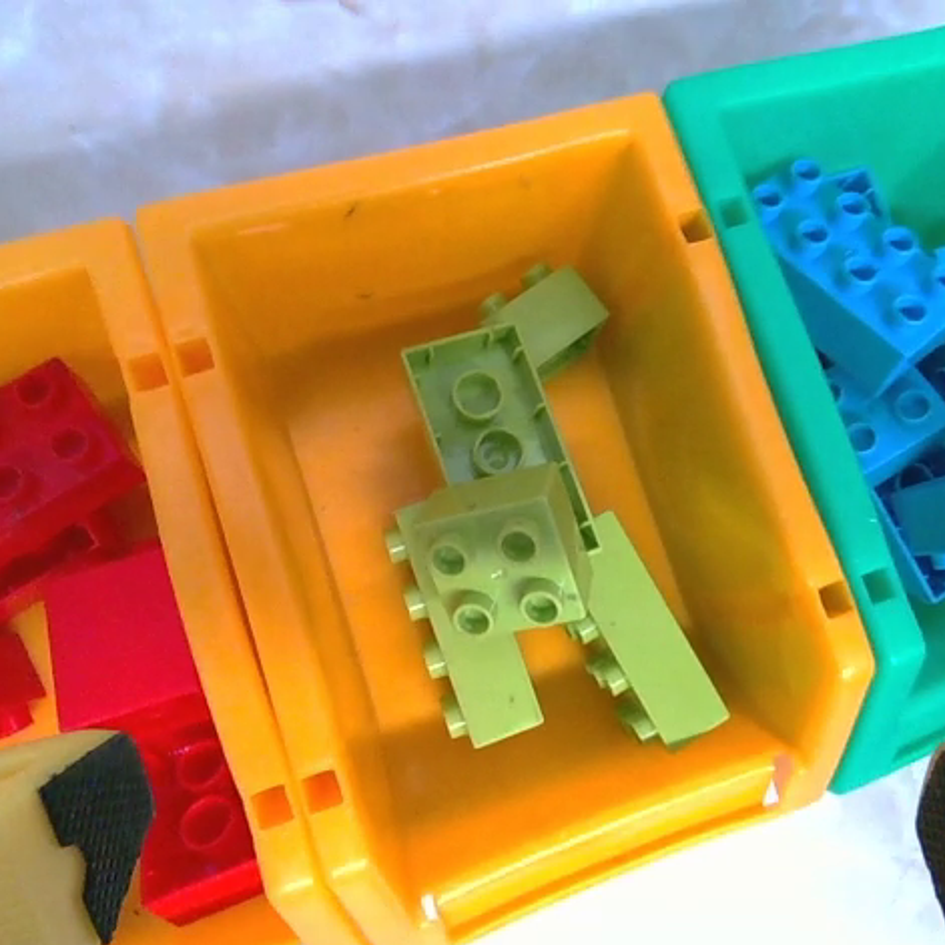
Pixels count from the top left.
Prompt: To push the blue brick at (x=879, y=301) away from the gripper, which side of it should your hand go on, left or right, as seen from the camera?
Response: Left

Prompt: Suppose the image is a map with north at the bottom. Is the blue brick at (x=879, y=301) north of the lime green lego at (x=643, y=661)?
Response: No

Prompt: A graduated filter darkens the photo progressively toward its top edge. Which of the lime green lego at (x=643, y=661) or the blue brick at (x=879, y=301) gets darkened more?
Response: The blue brick

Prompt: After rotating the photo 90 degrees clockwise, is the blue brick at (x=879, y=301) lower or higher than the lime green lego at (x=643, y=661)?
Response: Lower

